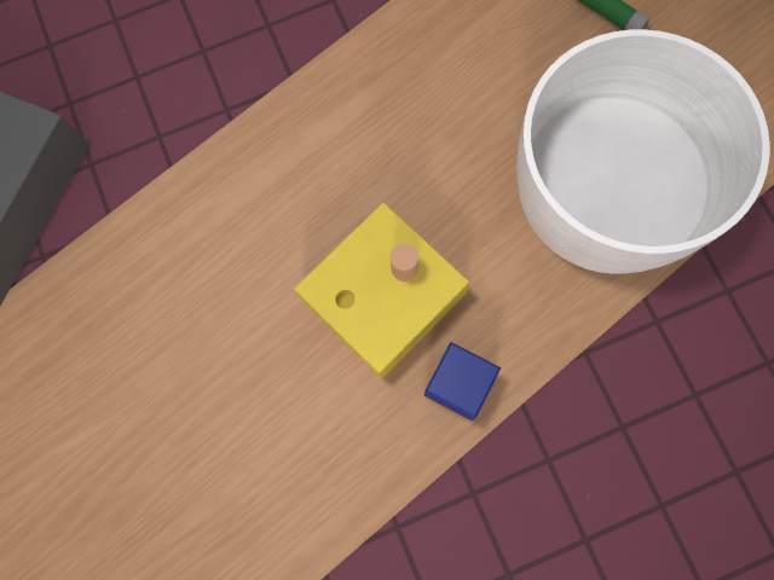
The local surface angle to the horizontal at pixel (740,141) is 88 degrees.
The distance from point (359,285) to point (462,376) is 0.072 m.
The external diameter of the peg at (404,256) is 0.014 m.
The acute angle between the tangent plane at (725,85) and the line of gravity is 1 degree.
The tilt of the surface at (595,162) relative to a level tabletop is 0 degrees.
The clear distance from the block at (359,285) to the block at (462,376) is 0.015 m.
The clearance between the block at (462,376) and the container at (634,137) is 0.073 m.
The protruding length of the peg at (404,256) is 0.023 m.
